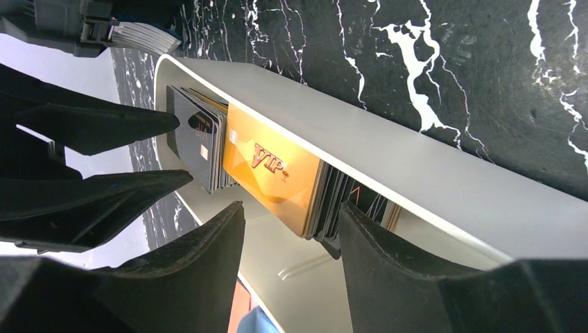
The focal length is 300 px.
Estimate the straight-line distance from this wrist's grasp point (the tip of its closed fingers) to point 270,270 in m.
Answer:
0.05

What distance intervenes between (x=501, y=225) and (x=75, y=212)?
21.2 centimetres

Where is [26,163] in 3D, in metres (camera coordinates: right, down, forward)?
(-0.159, -0.004, 0.177)

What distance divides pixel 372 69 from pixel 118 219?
19.2cm

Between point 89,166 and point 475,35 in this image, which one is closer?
point 475,35

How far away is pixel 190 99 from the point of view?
0.22m

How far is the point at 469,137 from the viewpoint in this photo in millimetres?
144

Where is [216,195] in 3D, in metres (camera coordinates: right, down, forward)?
(-0.060, 0.020, 0.231)

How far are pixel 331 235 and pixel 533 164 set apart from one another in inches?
3.76

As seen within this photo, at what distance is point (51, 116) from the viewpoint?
0.588 ft

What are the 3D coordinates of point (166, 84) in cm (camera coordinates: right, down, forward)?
(-10.4, -6.9, 24.2)

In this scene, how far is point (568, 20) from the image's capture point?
0.368 ft

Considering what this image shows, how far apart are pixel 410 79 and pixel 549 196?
84mm

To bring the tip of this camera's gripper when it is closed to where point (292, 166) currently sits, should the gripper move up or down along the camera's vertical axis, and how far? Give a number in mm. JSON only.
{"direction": "up", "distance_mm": 21}

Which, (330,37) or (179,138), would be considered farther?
(179,138)

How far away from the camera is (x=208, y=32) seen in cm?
32.7

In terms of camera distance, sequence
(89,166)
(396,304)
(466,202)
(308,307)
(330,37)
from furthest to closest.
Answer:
1. (89,166)
2. (330,37)
3. (308,307)
4. (466,202)
5. (396,304)

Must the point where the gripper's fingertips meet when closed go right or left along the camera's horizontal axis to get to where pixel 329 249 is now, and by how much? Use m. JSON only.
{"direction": "right", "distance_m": 0.021}

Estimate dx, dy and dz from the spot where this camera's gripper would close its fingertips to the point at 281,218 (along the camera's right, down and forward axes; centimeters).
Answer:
(-0.5, 0.8, 1.3)

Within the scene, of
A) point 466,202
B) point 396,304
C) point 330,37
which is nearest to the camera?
point 396,304

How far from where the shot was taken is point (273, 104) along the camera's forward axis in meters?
0.16

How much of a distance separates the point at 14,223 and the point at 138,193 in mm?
60

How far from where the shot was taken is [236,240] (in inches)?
5.00

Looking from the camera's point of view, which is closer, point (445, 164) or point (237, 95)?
point (445, 164)

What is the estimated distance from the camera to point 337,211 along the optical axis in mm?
151

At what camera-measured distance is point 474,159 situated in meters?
0.14
